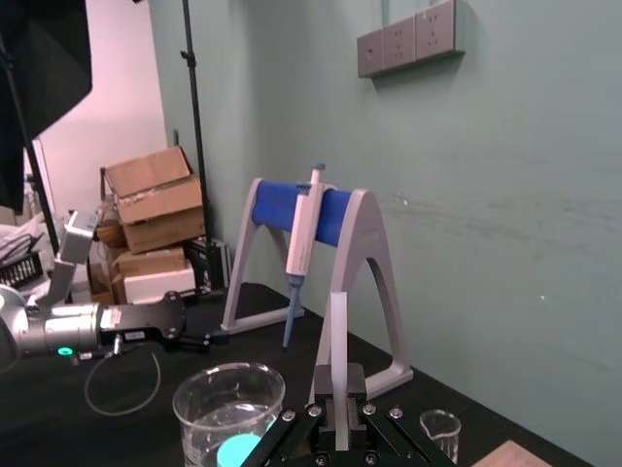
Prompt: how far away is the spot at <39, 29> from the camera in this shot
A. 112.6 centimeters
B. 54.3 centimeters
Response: A

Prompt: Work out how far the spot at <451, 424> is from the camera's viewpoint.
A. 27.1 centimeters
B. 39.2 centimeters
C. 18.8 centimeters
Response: B

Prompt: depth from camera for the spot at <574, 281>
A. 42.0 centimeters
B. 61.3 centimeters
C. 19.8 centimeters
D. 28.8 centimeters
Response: B

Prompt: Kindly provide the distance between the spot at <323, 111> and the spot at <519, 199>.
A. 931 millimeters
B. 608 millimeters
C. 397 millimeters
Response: B

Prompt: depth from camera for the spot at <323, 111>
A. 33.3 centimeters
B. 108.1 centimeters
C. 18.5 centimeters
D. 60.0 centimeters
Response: B

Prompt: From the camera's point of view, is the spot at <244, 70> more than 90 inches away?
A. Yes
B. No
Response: B

